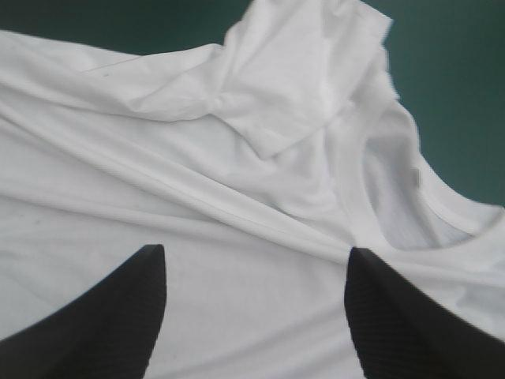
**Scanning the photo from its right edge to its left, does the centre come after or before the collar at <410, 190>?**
after

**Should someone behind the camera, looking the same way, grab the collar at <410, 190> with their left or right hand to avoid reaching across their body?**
right

